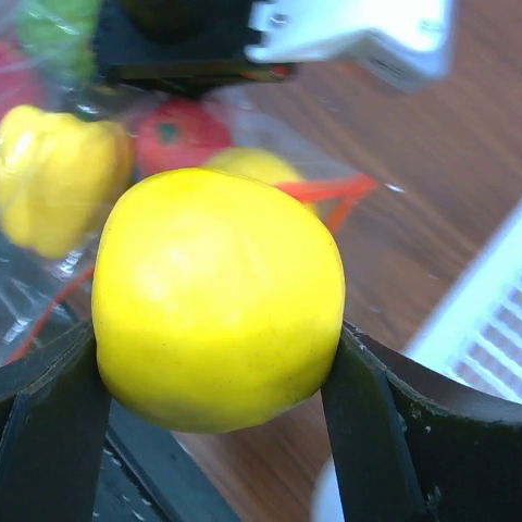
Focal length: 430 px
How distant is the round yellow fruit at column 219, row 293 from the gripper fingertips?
Right now, the round yellow fruit at column 219, row 293 is 53 millimeters from the gripper tips.
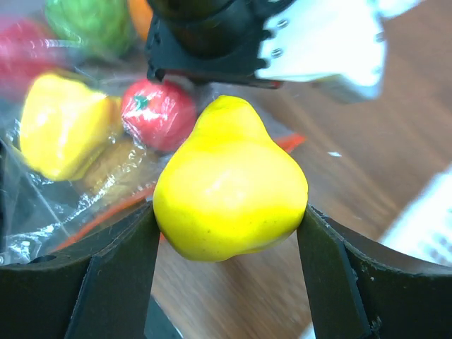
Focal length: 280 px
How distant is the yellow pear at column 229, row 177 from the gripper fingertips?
Right now, the yellow pear at column 229, row 177 is 41 millimeters from the gripper tips.
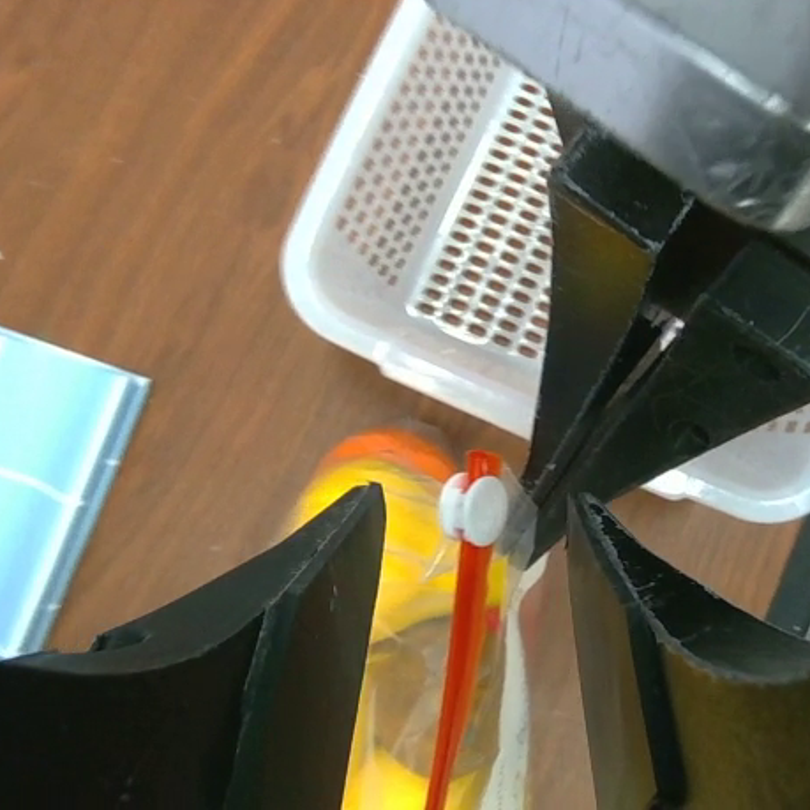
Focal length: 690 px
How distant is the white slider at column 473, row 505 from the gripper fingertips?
Right now, the white slider at column 473, row 505 is 5 millimeters from the gripper tips.
